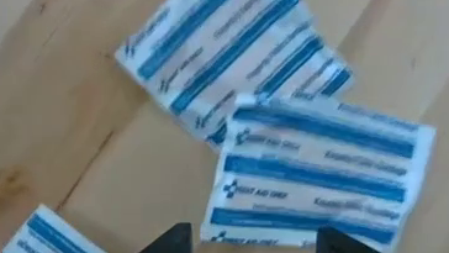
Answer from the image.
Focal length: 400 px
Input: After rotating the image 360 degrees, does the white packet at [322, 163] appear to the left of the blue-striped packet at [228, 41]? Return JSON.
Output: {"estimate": "no"}
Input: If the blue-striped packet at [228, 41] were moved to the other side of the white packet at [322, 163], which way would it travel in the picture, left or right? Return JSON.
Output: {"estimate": "right"}
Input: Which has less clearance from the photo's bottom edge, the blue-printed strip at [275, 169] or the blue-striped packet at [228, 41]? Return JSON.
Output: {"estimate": "the blue-printed strip"}
